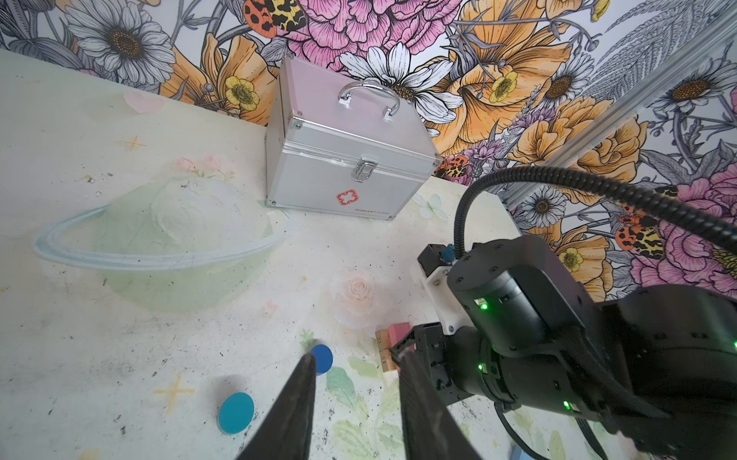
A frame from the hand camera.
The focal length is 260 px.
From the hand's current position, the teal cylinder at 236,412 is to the left.
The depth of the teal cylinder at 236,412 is 238 mm.
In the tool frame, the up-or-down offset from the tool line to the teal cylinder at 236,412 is 167 mm down.
